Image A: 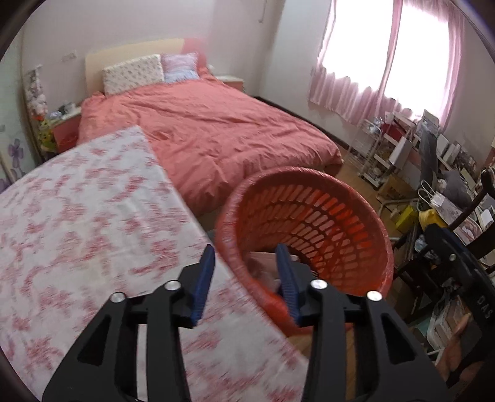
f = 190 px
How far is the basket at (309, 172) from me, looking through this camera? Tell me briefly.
The depth is 34.3 centimeters.

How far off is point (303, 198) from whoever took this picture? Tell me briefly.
The depth is 38.2 centimeters.

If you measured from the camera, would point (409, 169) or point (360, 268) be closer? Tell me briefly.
That's point (360, 268).

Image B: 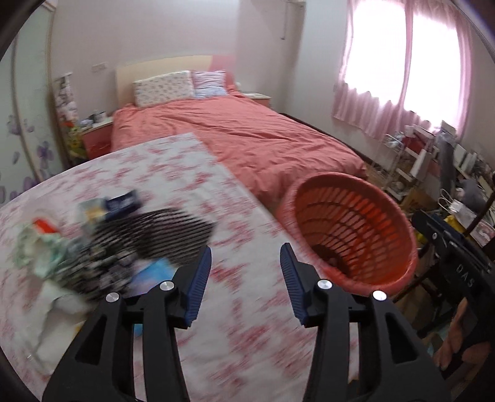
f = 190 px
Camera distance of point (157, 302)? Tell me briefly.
Somewhere near 6.1 centimeters.

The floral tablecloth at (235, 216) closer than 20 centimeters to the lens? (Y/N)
N.

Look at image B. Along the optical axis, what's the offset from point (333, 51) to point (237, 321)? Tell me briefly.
That's about -169.6 centimeters.

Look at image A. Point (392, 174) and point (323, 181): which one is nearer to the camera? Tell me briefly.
Should be point (323, 181).

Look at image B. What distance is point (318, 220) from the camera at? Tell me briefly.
It's about 45.5 centimeters away.

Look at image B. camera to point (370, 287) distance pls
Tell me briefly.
Somewhere near 19.4 centimeters.

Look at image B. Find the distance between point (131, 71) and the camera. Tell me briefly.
Roughly 148.3 centimeters.

